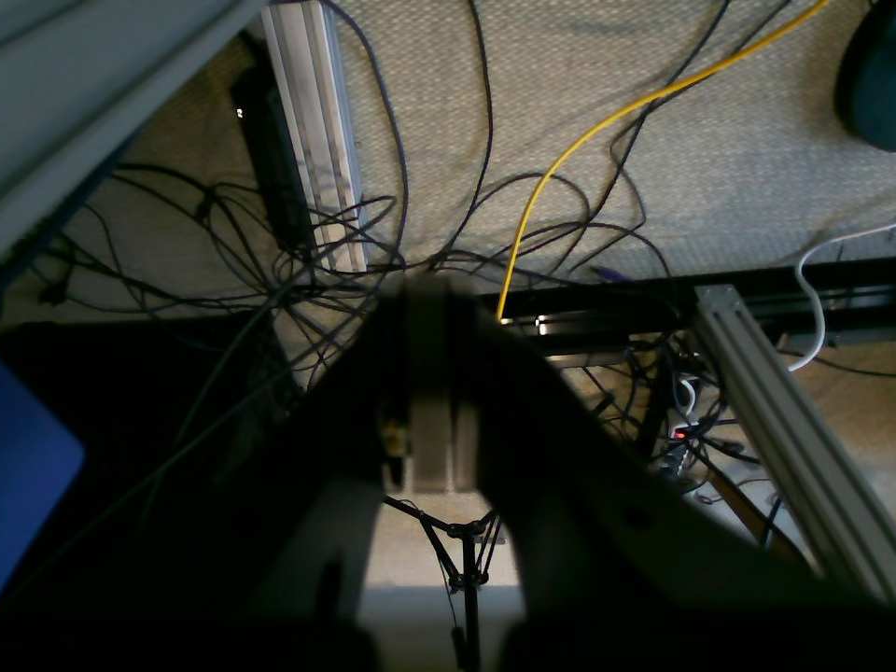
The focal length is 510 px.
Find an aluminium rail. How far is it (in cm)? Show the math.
Location: (787, 449)
Opposite edges: (788, 508), (855, 465)
Size in the image = sqrt((855 - 788)**2 + (508 - 465)**2) = 80 px
Real size ~ 8.7 cm
Depth = focal length * real size / size in the image = 510 * 8.7 / 80 = 55.5 cm
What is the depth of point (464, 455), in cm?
10.0
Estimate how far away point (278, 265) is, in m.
0.755
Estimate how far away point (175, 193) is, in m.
0.679
